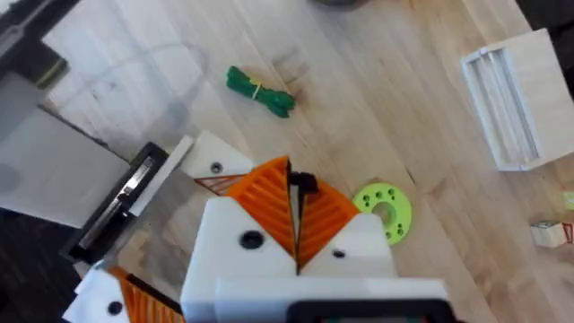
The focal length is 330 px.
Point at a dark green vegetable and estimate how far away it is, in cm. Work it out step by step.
Location: (260, 90)
Edge pixels: (226, 76), (291, 109)
Size in the image = sqrt((291 - 226)**2 + (109 - 76)**2) = 73 px
Physical size ~ 9.7 cm
Distance from the camera = focal length * physical size / size in the image = 330 * 9.7 / 73 = 43.8 cm
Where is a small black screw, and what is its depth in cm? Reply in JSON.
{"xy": [305, 184], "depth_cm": 18.1}
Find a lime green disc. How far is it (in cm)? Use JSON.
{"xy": [389, 210], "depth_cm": 47.3}
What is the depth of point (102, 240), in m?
0.250
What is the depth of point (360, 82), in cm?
48.8
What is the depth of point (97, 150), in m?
0.220
